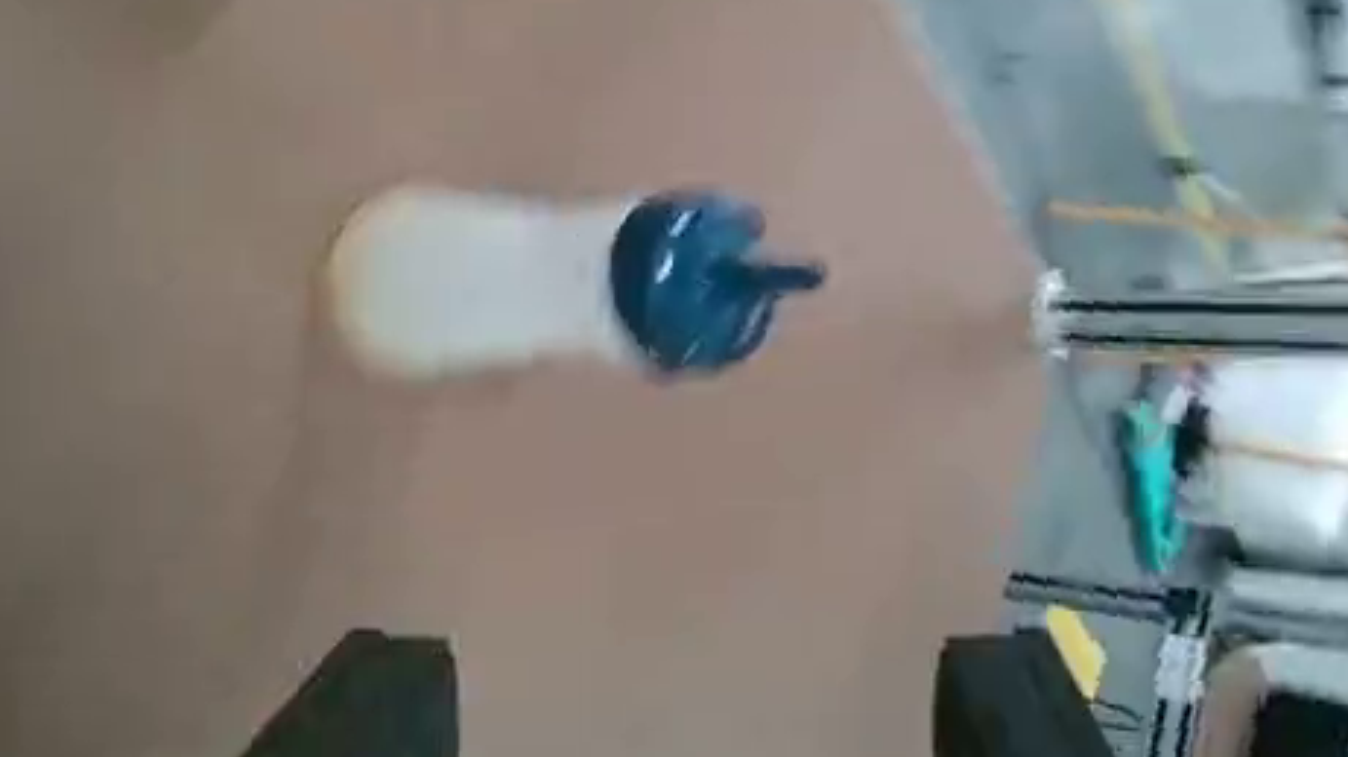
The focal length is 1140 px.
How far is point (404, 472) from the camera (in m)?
0.453
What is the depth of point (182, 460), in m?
0.382
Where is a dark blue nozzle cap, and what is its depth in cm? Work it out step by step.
Position in the image: (691, 290)
Opposite edges: (631, 210), (761, 340)
Size in pixels = √((761 − 631)² + (340 − 210)²) = 184 px
True size ≈ 6.0 cm
Depth = focal length × true size ÷ size in pixels = 1140 × 6.0 ÷ 184 = 37.2 cm
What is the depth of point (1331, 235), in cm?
276.0
